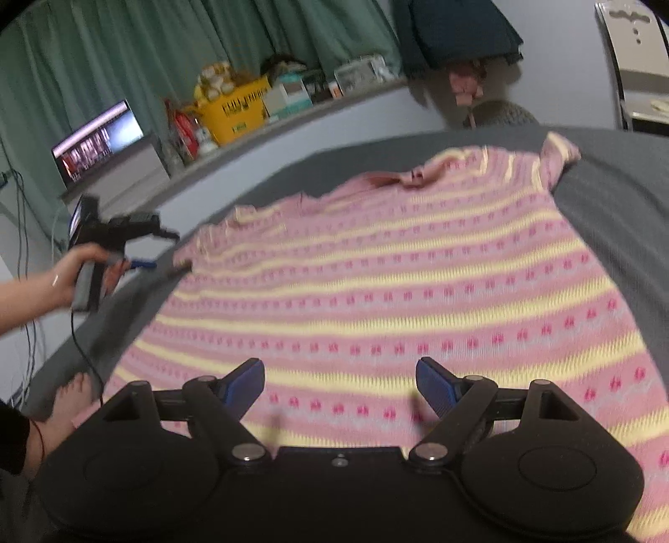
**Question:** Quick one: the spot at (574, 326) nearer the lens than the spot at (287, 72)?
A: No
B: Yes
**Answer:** B

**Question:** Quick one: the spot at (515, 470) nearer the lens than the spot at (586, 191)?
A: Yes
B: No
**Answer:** A

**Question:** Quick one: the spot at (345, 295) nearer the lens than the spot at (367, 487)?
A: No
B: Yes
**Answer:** A

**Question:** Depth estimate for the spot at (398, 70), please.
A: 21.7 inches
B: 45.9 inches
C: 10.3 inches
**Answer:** B

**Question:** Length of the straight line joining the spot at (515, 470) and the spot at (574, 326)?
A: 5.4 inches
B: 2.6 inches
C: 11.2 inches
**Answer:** A

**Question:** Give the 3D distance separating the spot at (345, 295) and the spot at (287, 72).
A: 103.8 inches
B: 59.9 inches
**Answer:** B

